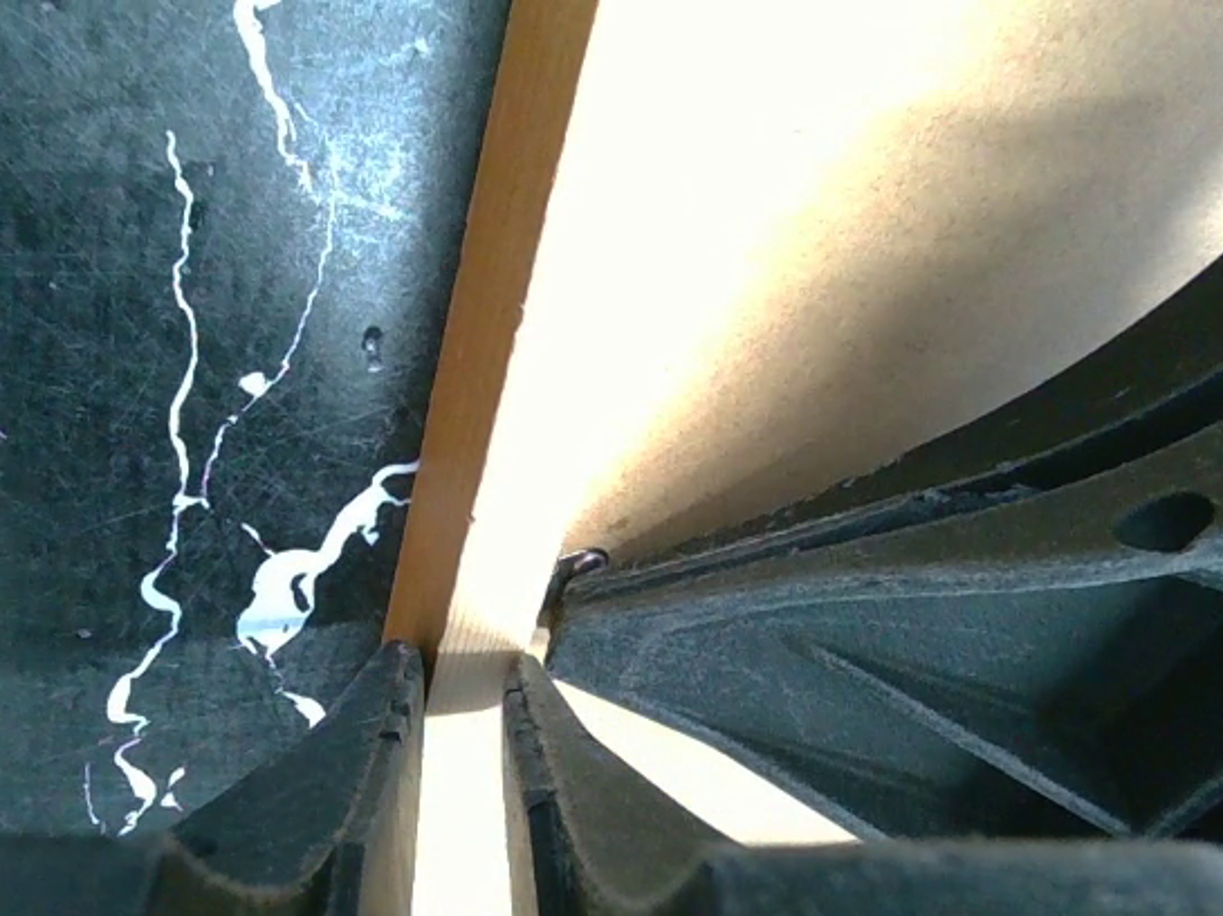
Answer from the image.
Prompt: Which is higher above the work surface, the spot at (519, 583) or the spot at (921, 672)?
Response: The spot at (921, 672).

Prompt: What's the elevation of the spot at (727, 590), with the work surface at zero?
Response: 34 millimetres.

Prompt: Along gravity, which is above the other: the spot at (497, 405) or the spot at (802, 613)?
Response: The spot at (802, 613).

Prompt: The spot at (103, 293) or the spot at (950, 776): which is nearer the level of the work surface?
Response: The spot at (103, 293).

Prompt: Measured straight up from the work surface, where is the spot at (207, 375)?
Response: 0 millimetres.

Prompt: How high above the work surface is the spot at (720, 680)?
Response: 36 millimetres.

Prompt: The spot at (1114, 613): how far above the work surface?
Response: 59 millimetres.

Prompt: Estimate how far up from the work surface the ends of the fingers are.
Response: 16 millimetres.

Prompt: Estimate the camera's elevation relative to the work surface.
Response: 113 millimetres.

